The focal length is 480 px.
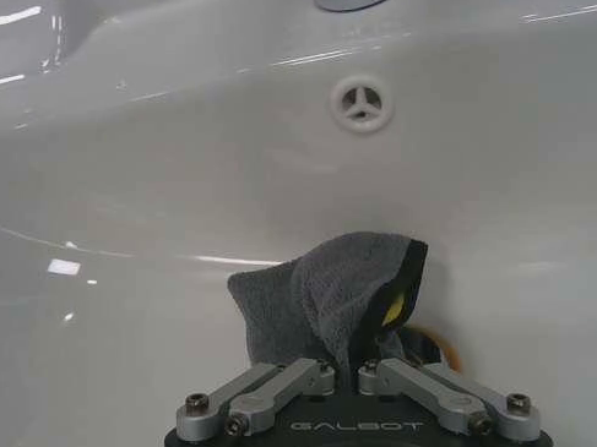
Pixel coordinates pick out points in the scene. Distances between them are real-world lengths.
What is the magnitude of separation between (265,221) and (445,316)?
10.9 cm

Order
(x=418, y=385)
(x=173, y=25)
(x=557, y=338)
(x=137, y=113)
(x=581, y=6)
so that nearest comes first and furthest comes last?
(x=418, y=385)
(x=581, y=6)
(x=557, y=338)
(x=137, y=113)
(x=173, y=25)

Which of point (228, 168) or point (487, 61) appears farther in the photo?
point (228, 168)

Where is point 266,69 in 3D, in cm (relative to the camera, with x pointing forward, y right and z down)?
(22.5, -1.5, -7.2)

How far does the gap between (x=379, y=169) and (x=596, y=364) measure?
13.2 centimetres

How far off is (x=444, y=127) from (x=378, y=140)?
1.22 inches

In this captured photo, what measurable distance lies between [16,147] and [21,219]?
0.040m

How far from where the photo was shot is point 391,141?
22.8 centimetres

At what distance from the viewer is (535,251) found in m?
0.231

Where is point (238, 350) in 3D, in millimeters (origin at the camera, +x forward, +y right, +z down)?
(267, -34, 72)

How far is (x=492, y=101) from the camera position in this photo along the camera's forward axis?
0.208 metres

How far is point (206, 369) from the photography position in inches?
10.52

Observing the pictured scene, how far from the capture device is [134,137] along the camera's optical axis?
0.255 meters

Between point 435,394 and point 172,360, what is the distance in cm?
18.7

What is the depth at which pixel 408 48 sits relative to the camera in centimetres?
20.6

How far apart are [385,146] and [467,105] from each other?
0.135 feet

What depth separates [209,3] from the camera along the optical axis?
0.931ft

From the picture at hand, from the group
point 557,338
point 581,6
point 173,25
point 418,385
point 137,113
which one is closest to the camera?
point 418,385

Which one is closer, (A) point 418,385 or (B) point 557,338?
(A) point 418,385

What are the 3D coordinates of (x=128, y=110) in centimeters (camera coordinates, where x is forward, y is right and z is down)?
(24.8, -8.6, -5.7)

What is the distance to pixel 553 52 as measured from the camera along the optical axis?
192 mm

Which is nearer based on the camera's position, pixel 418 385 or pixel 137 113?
pixel 418 385

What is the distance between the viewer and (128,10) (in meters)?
0.304
